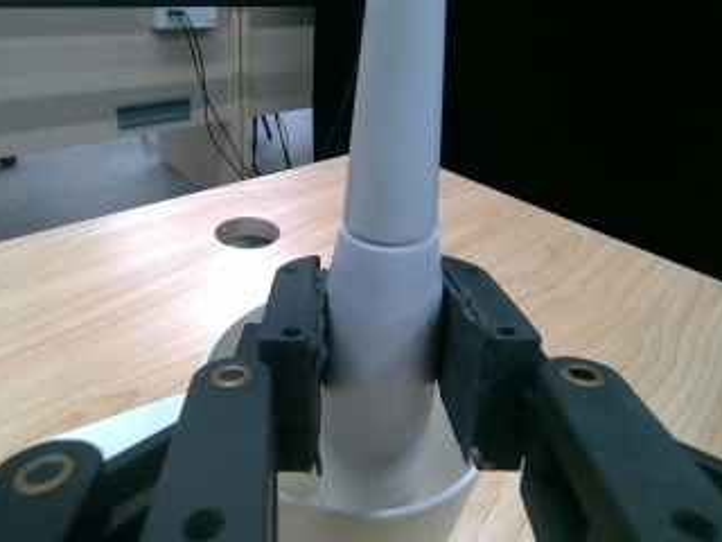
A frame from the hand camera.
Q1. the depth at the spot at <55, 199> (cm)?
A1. 155.9 cm

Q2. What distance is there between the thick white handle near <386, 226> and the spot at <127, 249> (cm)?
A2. 29.8 cm

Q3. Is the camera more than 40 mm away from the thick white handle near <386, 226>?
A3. yes

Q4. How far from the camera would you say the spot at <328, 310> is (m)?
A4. 0.095 m

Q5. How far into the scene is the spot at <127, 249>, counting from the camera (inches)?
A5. 13.1 in

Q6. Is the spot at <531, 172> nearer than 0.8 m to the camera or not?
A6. no

